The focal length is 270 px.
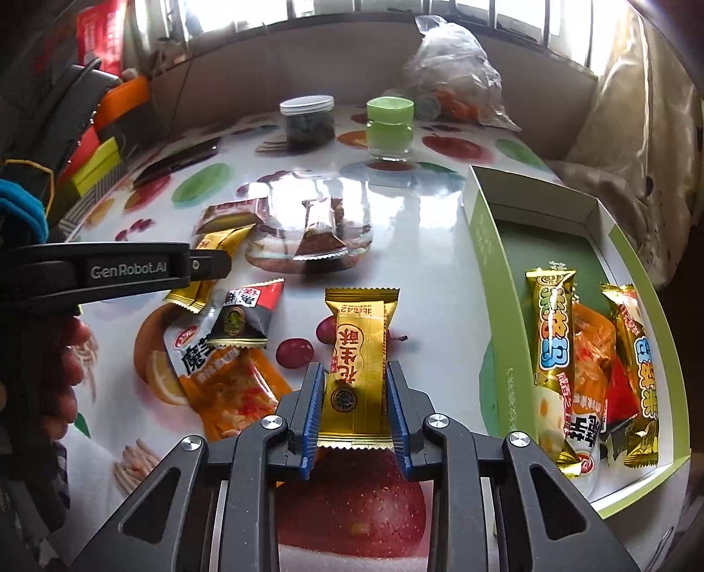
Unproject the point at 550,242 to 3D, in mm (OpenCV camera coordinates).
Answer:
(167, -48, 179)

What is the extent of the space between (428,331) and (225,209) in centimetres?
18.0

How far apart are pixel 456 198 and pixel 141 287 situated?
24.0 cm

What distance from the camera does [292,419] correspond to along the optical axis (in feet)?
0.261

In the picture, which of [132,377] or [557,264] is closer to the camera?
[132,377]

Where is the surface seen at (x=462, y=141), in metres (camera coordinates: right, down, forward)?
(0.159, -0.225, 0.314)

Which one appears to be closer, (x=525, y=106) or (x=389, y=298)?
(x=389, y=298)

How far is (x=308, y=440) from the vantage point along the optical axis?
0.074 meters

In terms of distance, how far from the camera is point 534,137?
444 mm

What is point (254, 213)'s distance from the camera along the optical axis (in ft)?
0.649

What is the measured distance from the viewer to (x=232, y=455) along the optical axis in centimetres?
6.5

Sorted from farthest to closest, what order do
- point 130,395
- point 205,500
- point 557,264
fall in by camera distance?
1. point 557,264
2. point 130,395
3. point 205,500

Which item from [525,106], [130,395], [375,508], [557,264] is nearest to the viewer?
[375,508]

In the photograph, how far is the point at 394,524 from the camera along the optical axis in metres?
0.088

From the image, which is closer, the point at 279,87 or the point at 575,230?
the point at 575,230

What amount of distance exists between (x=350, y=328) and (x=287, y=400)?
4.5 centimetres

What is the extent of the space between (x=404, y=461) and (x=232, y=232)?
0.594 feet

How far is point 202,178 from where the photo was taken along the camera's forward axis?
28.3 cm

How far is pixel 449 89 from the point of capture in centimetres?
32.0

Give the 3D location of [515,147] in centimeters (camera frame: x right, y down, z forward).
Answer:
(25.3, -23.3, 31.2)

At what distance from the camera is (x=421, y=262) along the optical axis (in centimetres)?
17.5

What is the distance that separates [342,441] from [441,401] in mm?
54

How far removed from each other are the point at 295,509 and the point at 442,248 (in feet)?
0.596
